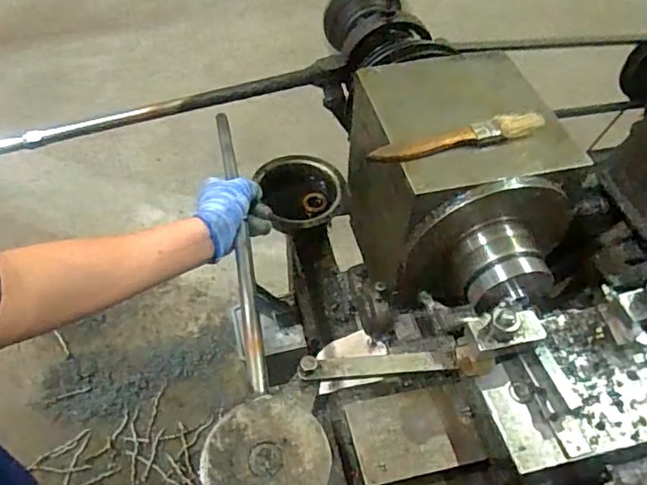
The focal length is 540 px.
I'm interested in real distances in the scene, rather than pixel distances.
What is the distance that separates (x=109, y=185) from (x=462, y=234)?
5.607ft

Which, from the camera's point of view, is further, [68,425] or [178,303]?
[178,303]

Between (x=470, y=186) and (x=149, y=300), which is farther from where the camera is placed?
(x=149, y=300)

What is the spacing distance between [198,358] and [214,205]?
971 mm

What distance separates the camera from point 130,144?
2.041 metres

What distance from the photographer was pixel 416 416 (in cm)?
45.5

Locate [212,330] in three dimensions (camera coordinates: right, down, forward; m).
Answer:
(-0.313, 0.245, 1.506)

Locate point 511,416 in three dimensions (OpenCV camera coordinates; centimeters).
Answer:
(14.3, 13.2, 41.9)

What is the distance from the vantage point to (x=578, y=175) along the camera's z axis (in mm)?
460

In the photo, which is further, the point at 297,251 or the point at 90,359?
the point at 90,359

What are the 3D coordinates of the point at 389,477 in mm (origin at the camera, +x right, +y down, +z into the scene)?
(52, 183, 426)

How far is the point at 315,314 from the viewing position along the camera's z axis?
28.59 inches

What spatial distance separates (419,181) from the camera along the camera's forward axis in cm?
43.7

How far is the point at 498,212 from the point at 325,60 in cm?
32.8

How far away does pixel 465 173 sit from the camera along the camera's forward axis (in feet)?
1.451

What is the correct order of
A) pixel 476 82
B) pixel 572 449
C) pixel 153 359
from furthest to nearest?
pixel 153 359 > pixel 476 82 > pixel 572 449

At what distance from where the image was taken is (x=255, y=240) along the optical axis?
5.528ft

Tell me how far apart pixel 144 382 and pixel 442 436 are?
3.717ft

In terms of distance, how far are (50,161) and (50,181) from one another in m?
0.071

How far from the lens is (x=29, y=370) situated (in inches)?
55.16

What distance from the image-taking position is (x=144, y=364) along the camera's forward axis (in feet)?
4.719

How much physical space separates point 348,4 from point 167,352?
1.083 meters

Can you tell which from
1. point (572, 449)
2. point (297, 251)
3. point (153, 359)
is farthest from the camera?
point (153, 359)
